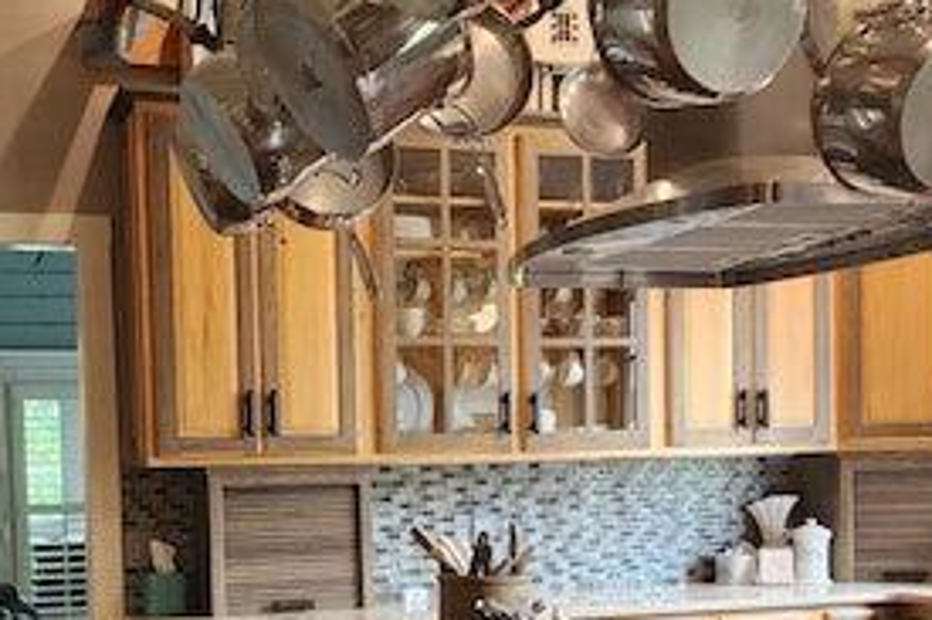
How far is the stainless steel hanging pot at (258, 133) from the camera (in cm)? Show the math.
Edge pixels: (185, 74), (287, 190)
Physical size: about 21.1 cm
Size in pixels = sqrt((287 - 185)^2 + (190 - 74)^2) = 154 px
Focal length: about 1510 px
Distance from the camera = focal length * physical size / size in pixels = 1510 * 21.1 / 154 = 206.9 cm
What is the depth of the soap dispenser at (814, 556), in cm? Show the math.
Edge pixels: (811, 519), (811, 586)
Physical size: about 22.4 cm
Size in pixels = 586 - 519 = 67 px
Distance from the camera = focal length * physical size / size in pixels = 1510 * 22.4 / 67 = 504.8 cm
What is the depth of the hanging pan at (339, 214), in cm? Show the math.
Edge pixels: (376, 152), (375, 300)
Physical size: about 23.5 cm
Size in pixels = sqrt((376 - 375)^2 + (300 - 152)^2) = 148 px
Distance from the camera = focal length * physical size / size in pixels = 1510 * 23.5 / 148 = 239.8 cm
